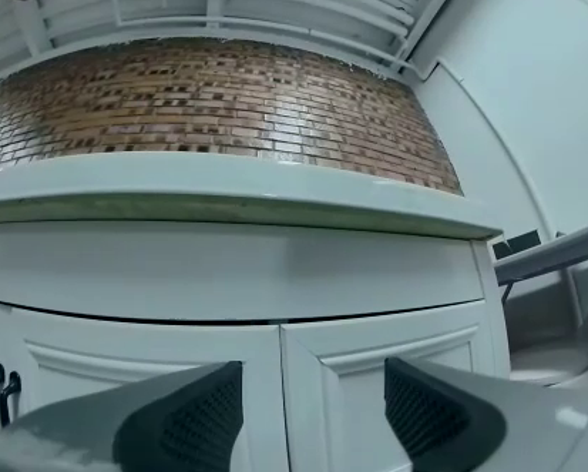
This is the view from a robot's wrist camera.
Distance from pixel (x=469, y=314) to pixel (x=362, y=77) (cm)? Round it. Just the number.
170
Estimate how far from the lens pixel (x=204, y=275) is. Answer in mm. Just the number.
178
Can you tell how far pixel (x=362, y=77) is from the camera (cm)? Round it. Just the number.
133
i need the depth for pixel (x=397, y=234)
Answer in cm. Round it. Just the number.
24
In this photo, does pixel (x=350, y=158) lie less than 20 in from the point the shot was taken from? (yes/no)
no
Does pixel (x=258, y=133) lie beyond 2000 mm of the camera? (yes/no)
no
